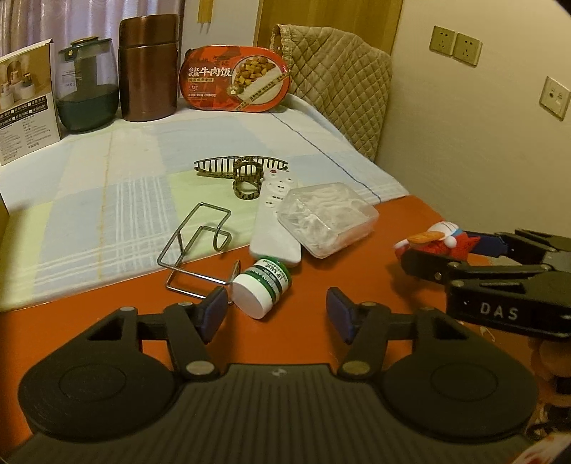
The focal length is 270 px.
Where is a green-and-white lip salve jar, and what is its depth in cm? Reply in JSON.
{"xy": [264, 286], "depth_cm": 16.1}
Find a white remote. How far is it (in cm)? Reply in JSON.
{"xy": [275, 218], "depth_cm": 22.6}
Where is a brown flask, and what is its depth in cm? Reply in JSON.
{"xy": [148, 68], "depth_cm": 35.0}
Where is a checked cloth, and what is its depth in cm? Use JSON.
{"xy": [107, 214], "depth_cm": 22.4}
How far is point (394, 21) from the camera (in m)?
0.617
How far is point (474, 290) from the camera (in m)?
0.102
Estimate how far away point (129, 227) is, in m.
0.217
